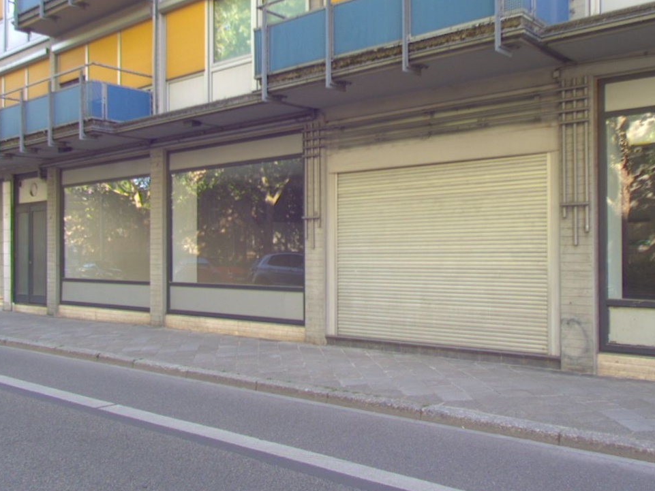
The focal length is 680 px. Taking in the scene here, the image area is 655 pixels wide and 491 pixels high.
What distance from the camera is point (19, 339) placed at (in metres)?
12.4

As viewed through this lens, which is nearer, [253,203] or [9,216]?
[9,216]

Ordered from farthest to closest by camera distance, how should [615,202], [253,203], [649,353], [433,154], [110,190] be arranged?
[253,203] > [110,190] > [433,154] > [615,202] > [649,353]

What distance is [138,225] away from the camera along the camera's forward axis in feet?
56.5

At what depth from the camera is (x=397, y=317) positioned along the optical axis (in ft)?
31.9

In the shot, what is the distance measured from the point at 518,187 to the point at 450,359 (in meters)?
2.35

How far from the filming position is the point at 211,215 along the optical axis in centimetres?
1920

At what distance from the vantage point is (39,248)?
15.9 metres

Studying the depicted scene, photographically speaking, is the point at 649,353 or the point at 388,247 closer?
the point at 649,353

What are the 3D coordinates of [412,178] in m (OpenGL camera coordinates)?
(1.19, 0.91, -9.58)

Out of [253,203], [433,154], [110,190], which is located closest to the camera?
[433,154]

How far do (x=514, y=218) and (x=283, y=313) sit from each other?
4.14 m

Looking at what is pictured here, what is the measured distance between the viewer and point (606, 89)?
7.91 metres

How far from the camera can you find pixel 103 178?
14383mm

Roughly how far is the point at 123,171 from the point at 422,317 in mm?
7447

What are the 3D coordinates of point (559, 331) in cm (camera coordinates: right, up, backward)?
(276, -100, -827)

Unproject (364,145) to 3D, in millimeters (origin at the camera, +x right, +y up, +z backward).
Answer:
(535, 1437, -10048)

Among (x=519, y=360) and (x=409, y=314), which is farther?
(x=409, y=314)

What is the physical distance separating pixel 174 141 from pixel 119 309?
380 cm

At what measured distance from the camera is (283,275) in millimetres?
21565

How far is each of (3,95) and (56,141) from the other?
568 cm

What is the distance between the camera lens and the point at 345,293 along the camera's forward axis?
10.3 meters

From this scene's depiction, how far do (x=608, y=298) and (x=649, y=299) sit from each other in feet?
1.40
